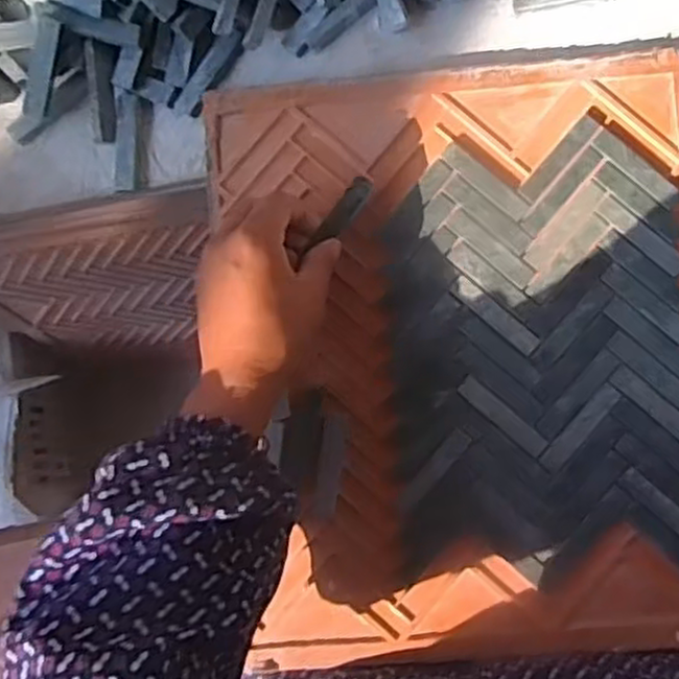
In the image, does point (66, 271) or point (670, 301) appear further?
point (66, 271)

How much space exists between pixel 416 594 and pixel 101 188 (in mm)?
322

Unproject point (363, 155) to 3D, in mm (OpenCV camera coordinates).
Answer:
(18, -114, 470)

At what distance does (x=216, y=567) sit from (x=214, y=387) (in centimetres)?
8.9

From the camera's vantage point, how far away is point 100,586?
0.360 metres

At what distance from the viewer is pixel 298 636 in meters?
0.464

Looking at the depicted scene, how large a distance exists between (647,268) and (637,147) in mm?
73

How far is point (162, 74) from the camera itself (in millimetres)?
501

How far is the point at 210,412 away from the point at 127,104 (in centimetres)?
22.8

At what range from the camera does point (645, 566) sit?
0.416 metres

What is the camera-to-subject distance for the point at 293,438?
0.468 meters

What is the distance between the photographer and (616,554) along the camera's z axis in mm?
420

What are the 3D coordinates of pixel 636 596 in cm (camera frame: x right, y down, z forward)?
(17.6, 15.2, 41.6)

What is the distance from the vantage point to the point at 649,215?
42.3 cm

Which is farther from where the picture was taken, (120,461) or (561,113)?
(561,113)

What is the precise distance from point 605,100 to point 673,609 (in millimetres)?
306

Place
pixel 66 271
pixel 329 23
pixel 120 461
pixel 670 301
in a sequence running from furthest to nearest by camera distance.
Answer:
pixel 66 271 → pixel 329 23 → pixel 670 301 → pixel 120 461

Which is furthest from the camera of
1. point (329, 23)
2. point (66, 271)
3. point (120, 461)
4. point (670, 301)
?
point (66, 271)

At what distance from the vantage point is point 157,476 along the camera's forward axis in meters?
0.372

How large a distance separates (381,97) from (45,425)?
2.028ft

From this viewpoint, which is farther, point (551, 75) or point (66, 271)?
point (66, 271)

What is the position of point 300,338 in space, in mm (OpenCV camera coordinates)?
(-18, 0, 415)

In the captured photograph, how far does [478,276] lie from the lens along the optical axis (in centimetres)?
44.6
